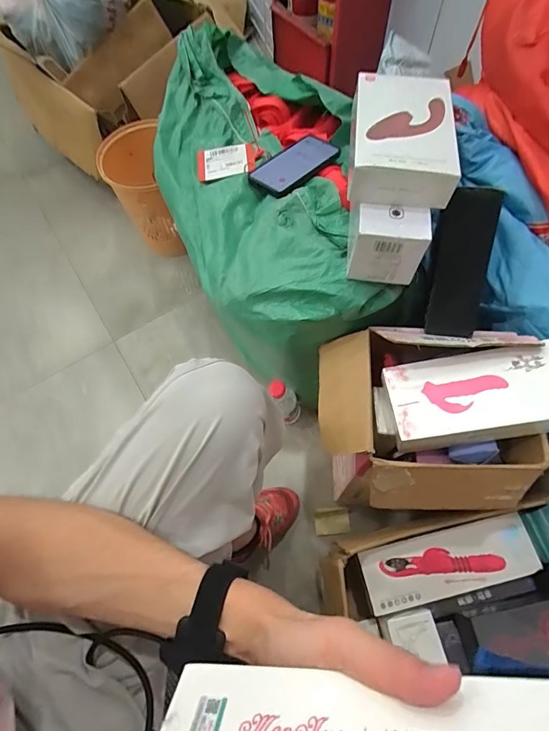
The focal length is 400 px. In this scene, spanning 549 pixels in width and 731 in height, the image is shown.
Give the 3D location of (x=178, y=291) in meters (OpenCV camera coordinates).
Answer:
(-0.272, -0.209, 1.135)

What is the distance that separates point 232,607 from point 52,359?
1.16m

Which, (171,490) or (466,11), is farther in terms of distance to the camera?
(466,11)

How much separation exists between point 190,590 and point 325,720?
0.12m

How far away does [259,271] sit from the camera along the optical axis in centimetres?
61.6

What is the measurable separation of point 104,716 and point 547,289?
72.8 centimetres

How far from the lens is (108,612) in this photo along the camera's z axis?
0.973ft

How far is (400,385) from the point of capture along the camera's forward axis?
0.58 m

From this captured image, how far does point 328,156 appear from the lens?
26.84 inches

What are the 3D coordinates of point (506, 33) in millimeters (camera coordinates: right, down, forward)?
(362, -517, 623)

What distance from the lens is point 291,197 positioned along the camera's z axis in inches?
24.74

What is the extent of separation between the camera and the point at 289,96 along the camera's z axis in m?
0.74

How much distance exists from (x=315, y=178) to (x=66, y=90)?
0.91 meters

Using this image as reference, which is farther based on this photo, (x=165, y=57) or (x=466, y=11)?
(x=165, y=57)

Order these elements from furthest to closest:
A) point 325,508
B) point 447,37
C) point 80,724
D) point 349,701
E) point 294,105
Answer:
1. point 447,37
2. point 325,508
3. point 294,105
4. point 80,724
5. point 349,701

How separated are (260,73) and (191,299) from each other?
549 mm

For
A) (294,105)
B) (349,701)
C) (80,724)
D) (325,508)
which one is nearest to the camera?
(349,701)

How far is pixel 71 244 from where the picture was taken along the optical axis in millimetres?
1329

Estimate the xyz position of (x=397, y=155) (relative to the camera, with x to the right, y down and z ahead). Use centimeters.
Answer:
(14.7, -25.1, 47.8)

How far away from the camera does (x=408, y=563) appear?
2.310 ft

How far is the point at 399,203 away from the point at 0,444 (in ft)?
3.35

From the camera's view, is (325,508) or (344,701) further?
(325,508)

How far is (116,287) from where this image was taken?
1.24 meters
